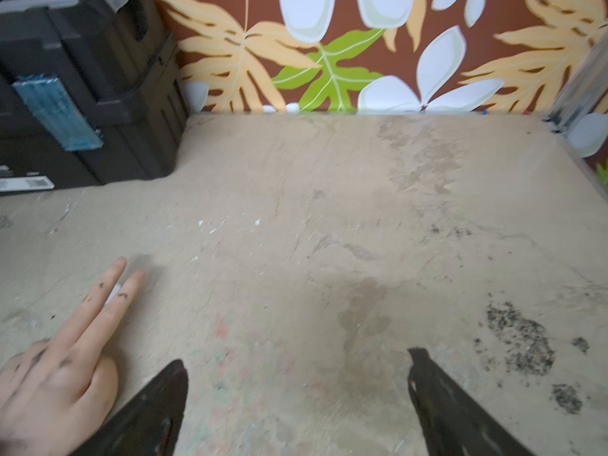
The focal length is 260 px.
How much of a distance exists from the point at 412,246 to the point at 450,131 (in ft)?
0.74

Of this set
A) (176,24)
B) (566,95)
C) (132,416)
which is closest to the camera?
(132,416)

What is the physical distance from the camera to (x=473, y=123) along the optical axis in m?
0.42

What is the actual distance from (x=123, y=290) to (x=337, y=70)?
0.43m

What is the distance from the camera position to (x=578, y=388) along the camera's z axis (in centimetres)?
20.6

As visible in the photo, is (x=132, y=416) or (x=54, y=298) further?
(x=54, y=298)

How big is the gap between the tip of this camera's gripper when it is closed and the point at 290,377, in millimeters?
138

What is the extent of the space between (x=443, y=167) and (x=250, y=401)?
1.146 feet

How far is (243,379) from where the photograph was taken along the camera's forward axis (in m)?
0.22

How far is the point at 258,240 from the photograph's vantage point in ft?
0.97

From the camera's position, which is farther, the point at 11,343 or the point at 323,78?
the point at 323,78

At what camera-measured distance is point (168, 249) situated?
0.29m

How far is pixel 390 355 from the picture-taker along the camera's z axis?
223 mm

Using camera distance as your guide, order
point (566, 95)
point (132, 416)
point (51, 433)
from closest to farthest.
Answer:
1. point (132, 416)
2. point (51, 433)
3. point (566, 95)

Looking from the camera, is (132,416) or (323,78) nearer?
(132,416)

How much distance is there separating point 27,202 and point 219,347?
1.171ft

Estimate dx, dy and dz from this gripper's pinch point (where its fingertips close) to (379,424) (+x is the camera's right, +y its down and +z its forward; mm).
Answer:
(59, 89, 101)

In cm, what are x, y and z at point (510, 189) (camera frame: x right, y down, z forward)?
(26.1, -4.6, 33.0)

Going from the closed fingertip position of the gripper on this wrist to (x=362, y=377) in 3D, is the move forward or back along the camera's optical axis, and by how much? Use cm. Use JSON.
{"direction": "forward", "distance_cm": 11.9}

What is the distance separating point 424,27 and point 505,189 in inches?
9.81

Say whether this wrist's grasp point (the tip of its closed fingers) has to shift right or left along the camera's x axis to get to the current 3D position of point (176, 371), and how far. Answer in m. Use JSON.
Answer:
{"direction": "left", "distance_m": 0.042}

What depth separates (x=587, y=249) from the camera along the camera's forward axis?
277 millimetres

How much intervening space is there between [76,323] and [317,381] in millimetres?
204

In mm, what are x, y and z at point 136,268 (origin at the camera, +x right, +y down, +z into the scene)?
(-187, 42, 281)

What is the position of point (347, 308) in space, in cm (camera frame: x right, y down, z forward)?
(4.1, 7.2, 24.8)

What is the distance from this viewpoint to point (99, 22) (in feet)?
0.79

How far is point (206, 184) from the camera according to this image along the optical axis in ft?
1.16
